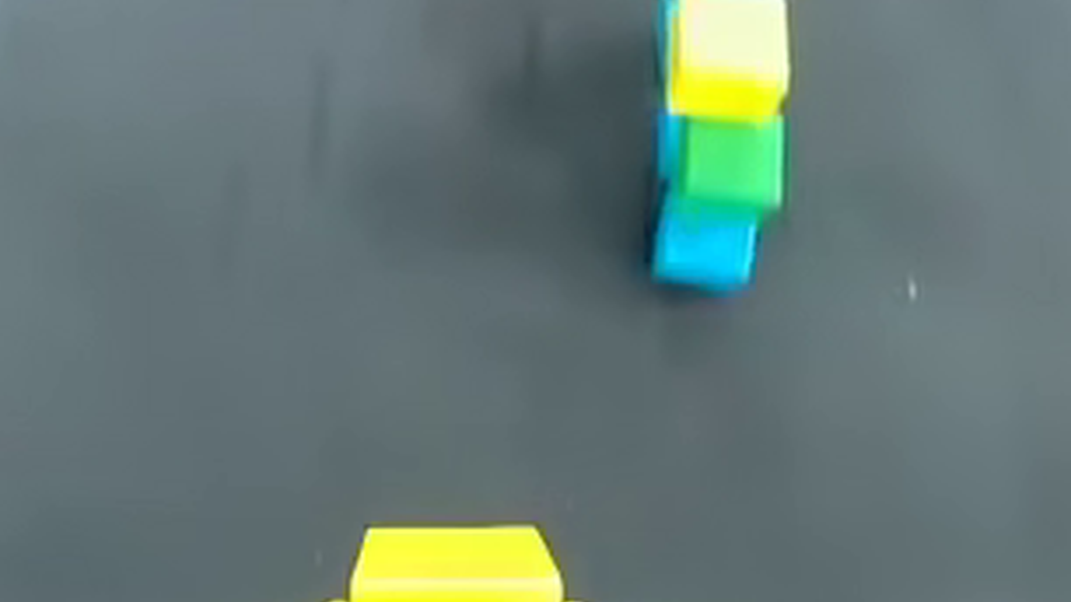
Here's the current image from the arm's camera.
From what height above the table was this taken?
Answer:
The camera is at 26.6 centimetres.
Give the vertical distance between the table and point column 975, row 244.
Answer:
Its height is 0.0 centimetres.
